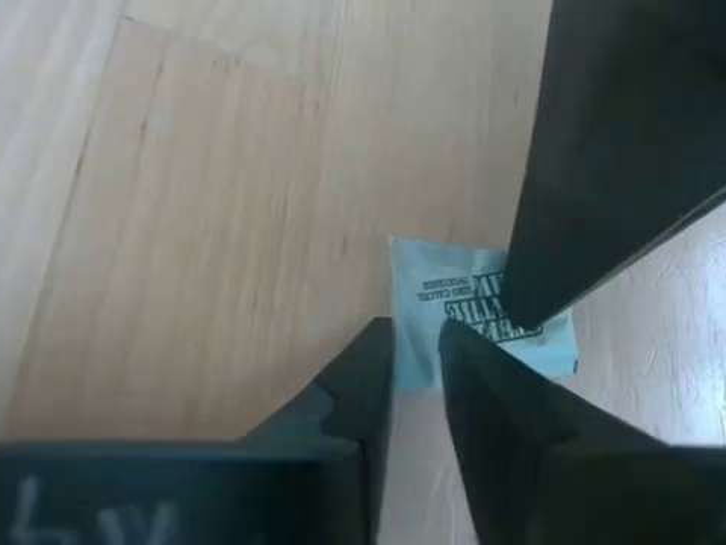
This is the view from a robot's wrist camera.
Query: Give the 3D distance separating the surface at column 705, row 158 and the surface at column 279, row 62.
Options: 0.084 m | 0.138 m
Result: 0.084 m
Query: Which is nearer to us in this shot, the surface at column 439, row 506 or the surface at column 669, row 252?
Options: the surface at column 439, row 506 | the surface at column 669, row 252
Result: the surface at column 439, row 506
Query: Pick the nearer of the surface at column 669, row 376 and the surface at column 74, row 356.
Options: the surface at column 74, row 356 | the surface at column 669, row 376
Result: the surface at column 74, row 356
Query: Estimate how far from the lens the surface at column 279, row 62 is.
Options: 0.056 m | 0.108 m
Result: 0.108 m
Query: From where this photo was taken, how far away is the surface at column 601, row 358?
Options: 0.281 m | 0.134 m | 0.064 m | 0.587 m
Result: 0.134 m
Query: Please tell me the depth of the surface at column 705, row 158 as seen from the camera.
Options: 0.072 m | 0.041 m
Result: 0.072 m
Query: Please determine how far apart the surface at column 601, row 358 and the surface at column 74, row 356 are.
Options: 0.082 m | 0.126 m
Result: 0.126 m
